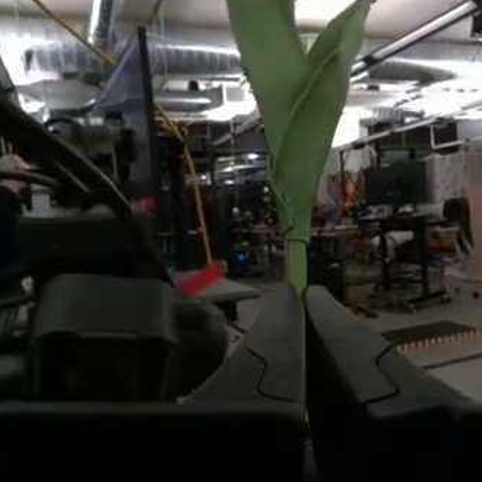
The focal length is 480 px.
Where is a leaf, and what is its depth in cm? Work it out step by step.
Pixel: (257, 21)
Edge pixels: (241, 57), (299, 42)
Apparent span = sqrt((299 - 241)**2 + (57 - 42)**2) = 60 px
Real span ~ 1.6 cm
Distance = focal length * real span / apparent span = 480 * 1.6 / 60 = 12.8 cm
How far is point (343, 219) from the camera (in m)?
5.38
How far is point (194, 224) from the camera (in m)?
1.27
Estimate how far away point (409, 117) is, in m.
5.83
